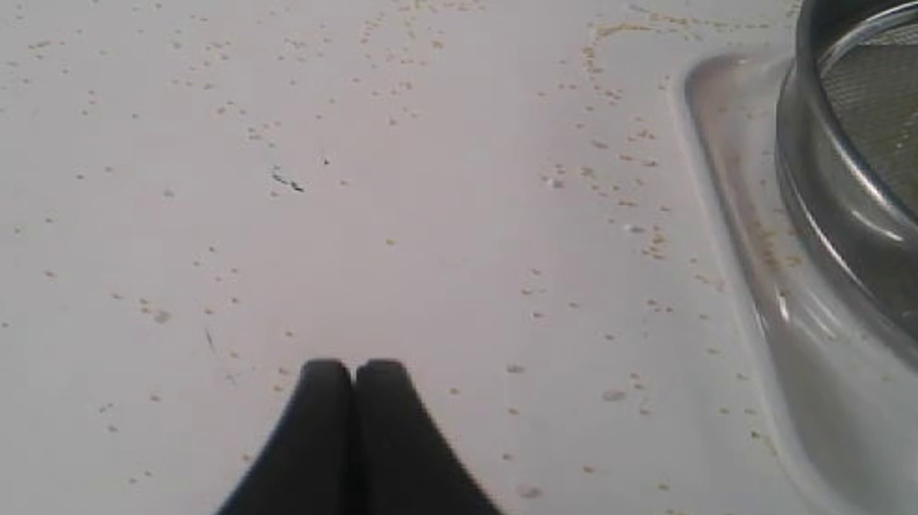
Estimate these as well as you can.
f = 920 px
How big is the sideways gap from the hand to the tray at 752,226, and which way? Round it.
I'd say 13 cm to the right.
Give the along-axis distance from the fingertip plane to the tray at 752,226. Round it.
About 17 cm along the axis.
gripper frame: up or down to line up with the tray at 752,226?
It's down.
